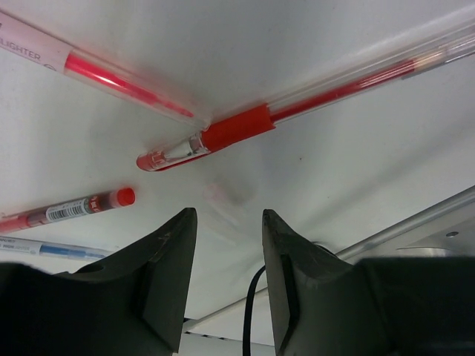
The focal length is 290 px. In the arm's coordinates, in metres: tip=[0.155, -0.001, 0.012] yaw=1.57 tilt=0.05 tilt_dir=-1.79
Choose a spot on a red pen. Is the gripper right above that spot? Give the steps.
Red pen: at (456, 44)
Where the gripper would land: (230, 191)
Offset right in the image ≈ 0.075 m
Offset up in the image ≈ 0.082 m
Image right, in the arm's axes = (cos(yaw), sin(yaw)) = (cos(1.57), sin(1.57)) = (0.001, 1.000)
Image up, in the arm's axes = (-sin(yaw), cos(yaw)) = (-1.000, 0.001)
Move = offset right × image right + offset up × image up = 0.075 × (0.001, 1.000) + 0.082 × (-1.000, 0.001) = (-0.082, 0.075) m
Target = tip + move = (0.155, -0.001) + (-0.082, 0.075) = (0.073, 0.074) m
Length of the move = √((-0.082)² + 0.075²) = 0.111 m
Lined up (within 0.02 m)? 0.111 ≥ 0.02, so no
